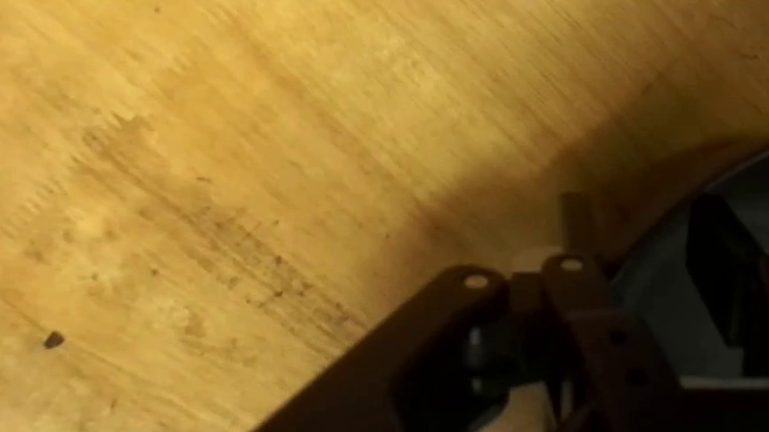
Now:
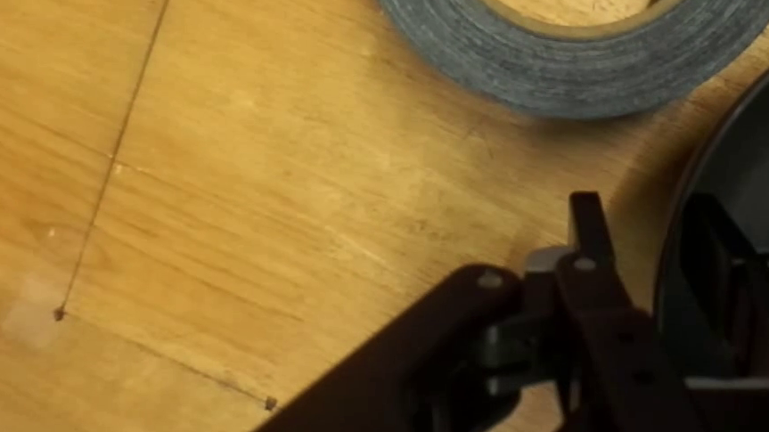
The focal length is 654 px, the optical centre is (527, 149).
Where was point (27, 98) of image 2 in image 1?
out of view
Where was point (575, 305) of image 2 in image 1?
on the gripper
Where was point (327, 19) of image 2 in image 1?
out of view
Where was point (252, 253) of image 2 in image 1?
out of view
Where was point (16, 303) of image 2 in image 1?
out of view
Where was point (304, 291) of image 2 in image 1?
out of view
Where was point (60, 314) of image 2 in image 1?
out of view
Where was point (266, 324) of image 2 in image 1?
out of view
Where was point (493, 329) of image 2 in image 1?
on the gripper
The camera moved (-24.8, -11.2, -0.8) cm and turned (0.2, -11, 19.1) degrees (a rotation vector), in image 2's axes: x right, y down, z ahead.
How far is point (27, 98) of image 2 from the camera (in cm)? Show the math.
Same point in image 1: out of view, so can't triangulate
Depth ≈ 24.0 cm
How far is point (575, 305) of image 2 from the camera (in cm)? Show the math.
Same point in image 1: it moves with the camera, so can't triangulate
Depth ≈ 11.2 cm
